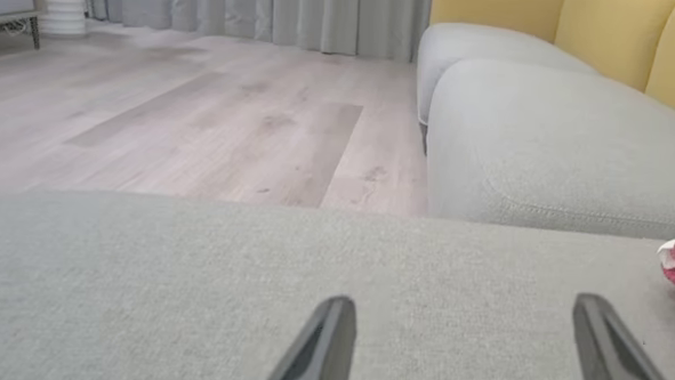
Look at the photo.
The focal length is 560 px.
From the look of it, the spot at pixel column 263, row 153 is 174cm from the camera.
The spot at pixel column 32, row 46 sits 288cm from the camera.
Comparing the spot at pixel column 244, row 102 and the spot at pixel column 407, row 35, the more distant object is the spot at pixel column 407, row 35.
Subtracting the depth of the spot at pixel column 435, row 267 from that of the spot at pixel column 520, row 63 gives 114cm.
From the viewpoint of this photo, the spot at pixel column 488, row 249 is 38cm away.
The spot at pixel column 520, row 63 and the spot at pixel column 32, row 46 sit about 230cm from each other.
